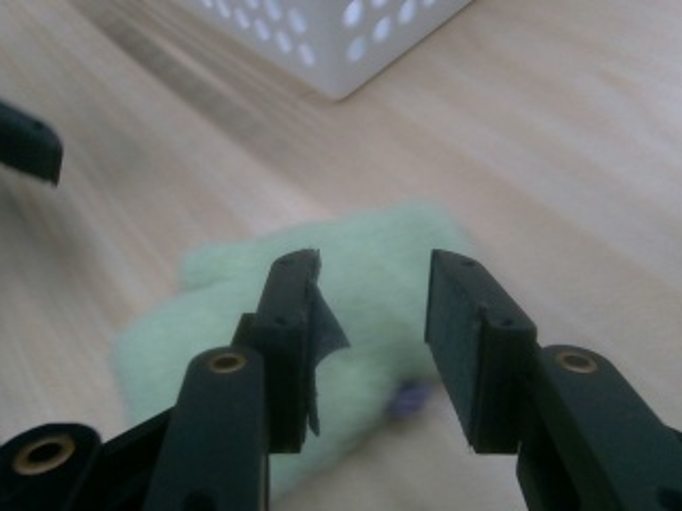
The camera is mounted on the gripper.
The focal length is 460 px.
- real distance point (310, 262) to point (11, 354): 14 cm
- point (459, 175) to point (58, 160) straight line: 15 cm
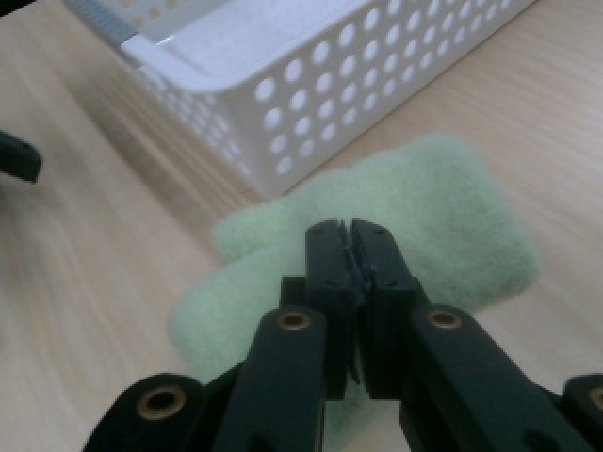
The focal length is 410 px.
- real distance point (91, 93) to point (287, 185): 19 cm
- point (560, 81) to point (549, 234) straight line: 11 cm
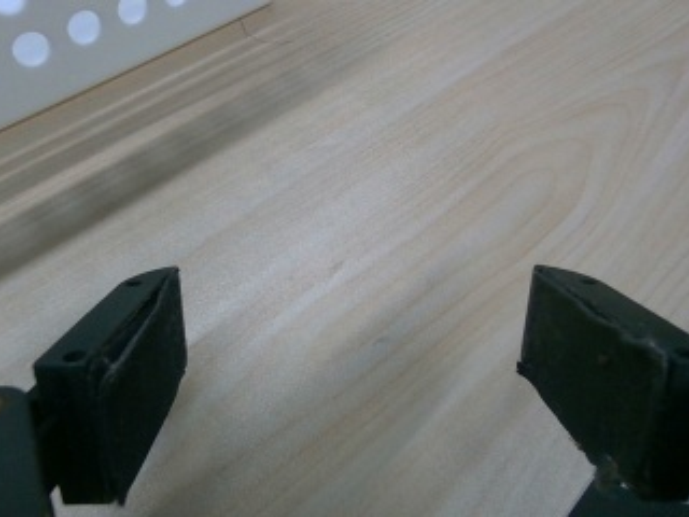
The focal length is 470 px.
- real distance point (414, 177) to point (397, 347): 6 cm
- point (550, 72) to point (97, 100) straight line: 16 cm
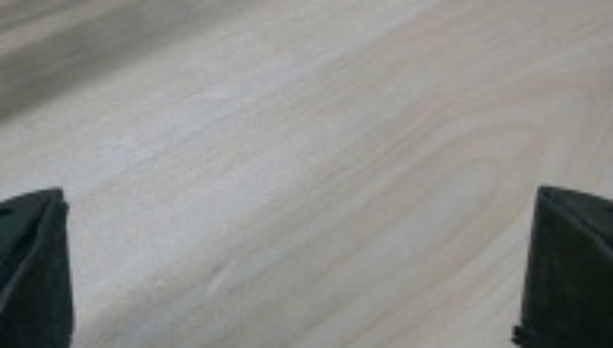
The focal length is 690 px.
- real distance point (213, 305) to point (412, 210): 6 cm
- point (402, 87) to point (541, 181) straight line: 5 cm
